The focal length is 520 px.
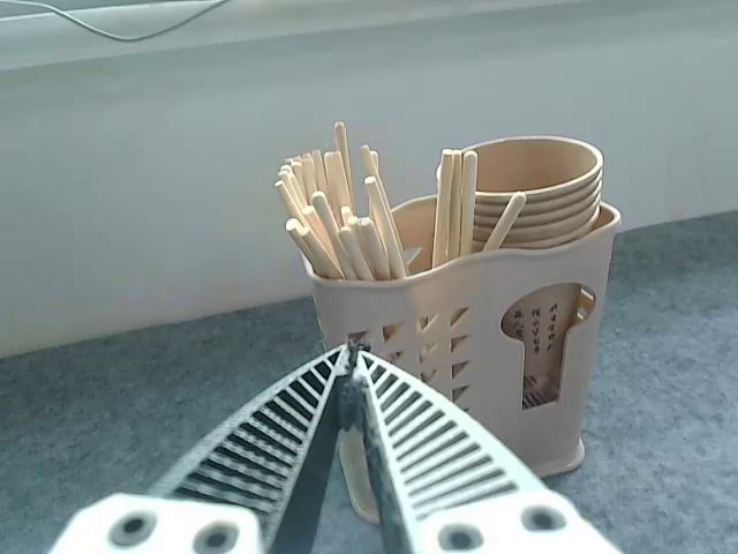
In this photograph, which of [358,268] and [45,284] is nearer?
[358,268]

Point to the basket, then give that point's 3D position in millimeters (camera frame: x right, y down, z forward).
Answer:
(484,335), at (55, 28, 246)

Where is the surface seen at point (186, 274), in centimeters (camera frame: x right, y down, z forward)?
(-17.2, -0.3, 49.2)

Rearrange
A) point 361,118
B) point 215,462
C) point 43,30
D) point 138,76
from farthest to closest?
point 361,118 → point 138,76 → point 43,30 → point 215,462

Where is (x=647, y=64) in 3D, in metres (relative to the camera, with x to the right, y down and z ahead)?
(0.263, -0.200, 0.491)

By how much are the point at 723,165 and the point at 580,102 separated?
20.0 centimetres

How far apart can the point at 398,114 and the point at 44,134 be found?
0.291 m

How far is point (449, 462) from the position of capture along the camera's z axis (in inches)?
3.58

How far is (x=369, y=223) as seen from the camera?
19.9cm

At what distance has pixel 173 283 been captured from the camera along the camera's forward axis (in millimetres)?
493

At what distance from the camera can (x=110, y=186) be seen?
0.444m

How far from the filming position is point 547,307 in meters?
0.253

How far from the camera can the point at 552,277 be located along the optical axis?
0.782ft

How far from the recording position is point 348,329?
22.7 cm

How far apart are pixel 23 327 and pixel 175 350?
0.148m

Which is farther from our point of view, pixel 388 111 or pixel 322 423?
pixel 388 111

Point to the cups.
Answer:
[536, 191]

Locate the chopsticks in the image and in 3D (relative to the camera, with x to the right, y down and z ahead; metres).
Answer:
(347, 221), at (-0.008, -0.022, 0.207)

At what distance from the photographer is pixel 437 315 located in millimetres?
234

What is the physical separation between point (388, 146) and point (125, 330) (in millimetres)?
307
